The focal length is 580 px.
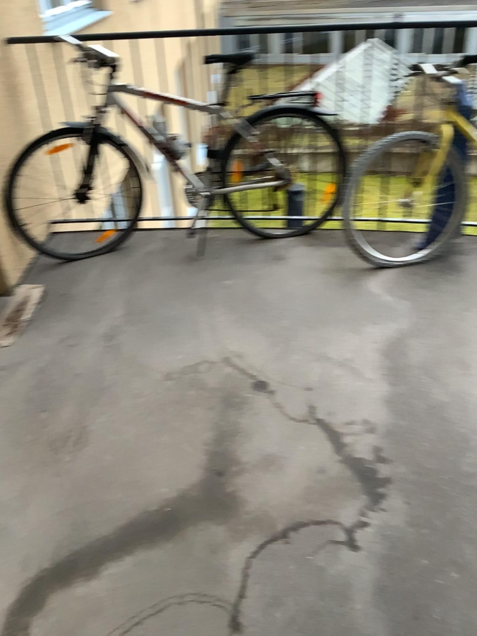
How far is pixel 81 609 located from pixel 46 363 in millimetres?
1076

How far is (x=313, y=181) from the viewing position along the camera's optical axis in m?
3.01

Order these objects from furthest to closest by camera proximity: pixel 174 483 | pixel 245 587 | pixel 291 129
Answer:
1. pixel 291 129
2. pixel 174 483
3. pixel 245 587

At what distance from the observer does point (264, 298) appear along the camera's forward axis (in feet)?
8.57

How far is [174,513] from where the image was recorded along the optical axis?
5.43ft

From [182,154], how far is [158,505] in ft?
5.95

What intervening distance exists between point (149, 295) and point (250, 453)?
1.10 metres

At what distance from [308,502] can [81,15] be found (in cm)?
301

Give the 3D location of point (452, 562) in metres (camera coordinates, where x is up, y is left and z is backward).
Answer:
(-0.62, -0.54, -1.47)

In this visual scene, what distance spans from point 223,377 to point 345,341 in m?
0.52

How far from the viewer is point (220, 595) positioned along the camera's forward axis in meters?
1.44

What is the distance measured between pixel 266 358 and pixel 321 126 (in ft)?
4.44

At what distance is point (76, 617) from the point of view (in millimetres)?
1417

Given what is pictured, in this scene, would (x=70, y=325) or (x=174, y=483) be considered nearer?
(x=174, y=483)

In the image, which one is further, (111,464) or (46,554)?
(111,464)

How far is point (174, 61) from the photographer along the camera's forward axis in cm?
293

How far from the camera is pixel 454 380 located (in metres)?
2.06

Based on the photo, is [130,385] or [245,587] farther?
[130,385]

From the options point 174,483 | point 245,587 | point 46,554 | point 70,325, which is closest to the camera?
point 245,587

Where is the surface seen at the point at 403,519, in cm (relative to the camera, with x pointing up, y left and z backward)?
(-55, -45, -159)

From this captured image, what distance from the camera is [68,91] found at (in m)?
3.39

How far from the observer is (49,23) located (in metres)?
3.19

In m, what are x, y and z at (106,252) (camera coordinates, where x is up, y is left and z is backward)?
(0.35, 0.71, -3.11)
